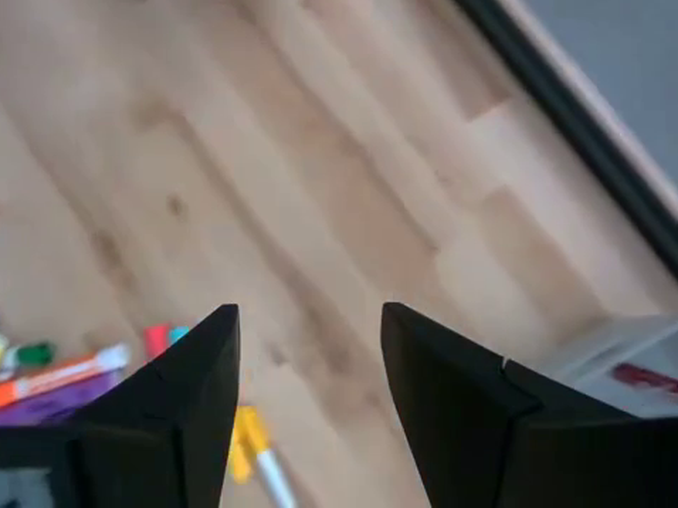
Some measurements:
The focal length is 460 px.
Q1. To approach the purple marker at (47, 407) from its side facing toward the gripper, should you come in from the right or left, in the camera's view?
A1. Right.

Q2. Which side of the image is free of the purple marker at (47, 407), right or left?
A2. Right.

